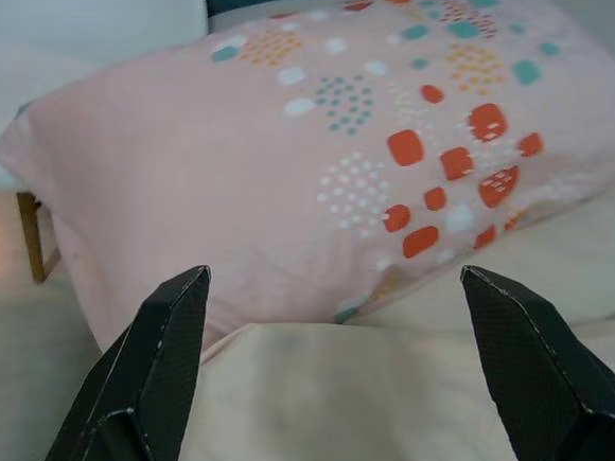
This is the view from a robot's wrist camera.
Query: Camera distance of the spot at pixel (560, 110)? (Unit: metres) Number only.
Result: 0.407
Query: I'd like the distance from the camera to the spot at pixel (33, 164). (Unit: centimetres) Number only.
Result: 46.7
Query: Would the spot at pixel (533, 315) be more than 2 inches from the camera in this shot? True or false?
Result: True.
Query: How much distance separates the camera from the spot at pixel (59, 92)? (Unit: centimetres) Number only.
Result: 43.3
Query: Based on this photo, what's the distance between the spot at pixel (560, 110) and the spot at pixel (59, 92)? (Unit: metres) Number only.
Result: 0.487
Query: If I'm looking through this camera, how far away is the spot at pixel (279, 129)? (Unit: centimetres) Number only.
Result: 35.5
